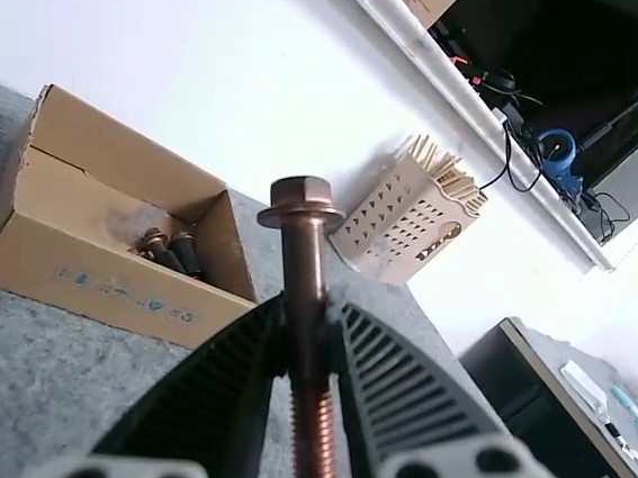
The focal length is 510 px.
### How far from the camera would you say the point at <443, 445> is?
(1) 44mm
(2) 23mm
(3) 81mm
(3) 81mm

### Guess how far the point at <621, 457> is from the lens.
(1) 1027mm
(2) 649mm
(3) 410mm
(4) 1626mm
(1) 1027mm

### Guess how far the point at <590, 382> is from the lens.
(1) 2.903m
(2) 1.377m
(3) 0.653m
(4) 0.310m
(2) 1.377m

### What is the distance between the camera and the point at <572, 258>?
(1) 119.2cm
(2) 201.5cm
(1) 119.2cm

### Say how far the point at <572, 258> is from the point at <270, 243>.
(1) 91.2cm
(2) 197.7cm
(1) 91.2cm

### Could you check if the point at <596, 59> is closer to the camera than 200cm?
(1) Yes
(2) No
(1) Yes

